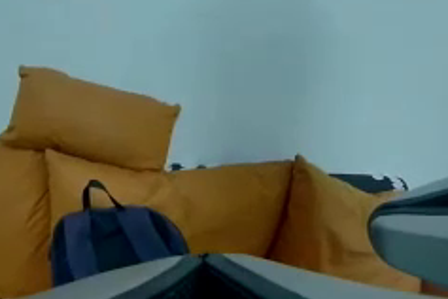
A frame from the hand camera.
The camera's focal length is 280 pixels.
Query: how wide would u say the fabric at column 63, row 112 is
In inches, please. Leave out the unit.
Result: 5.8
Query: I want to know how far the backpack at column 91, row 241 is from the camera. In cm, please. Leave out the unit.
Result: 40.4
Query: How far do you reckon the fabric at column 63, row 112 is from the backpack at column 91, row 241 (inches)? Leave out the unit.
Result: 10.1
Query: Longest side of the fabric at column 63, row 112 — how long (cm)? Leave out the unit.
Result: 32.9
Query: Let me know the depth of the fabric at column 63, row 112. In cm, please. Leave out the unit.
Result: 53.0
